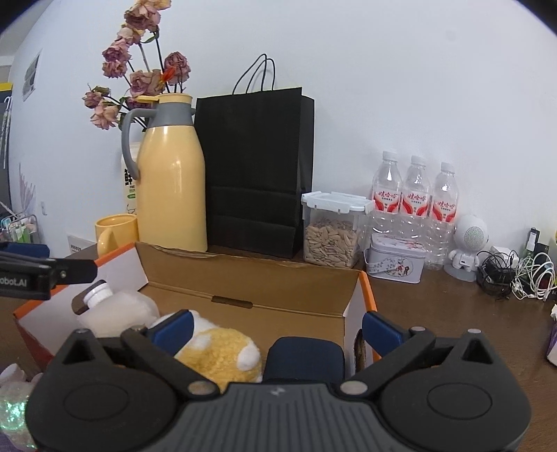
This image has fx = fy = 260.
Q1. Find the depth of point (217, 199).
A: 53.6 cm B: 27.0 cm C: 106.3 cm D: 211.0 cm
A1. A: 53.6 cm

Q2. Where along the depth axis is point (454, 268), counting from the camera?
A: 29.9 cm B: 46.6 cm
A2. B: 46.6 cm

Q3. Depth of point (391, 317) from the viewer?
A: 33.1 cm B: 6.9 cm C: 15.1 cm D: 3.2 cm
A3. A: 33.1 cm

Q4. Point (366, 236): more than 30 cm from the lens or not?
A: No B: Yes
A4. B: Yes

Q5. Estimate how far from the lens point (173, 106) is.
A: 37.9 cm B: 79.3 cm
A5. A: 37.9 cm

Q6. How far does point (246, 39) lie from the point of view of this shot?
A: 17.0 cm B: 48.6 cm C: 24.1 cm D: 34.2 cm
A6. B: 48.6 cm

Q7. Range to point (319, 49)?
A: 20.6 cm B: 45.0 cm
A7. B: 45.0 cm

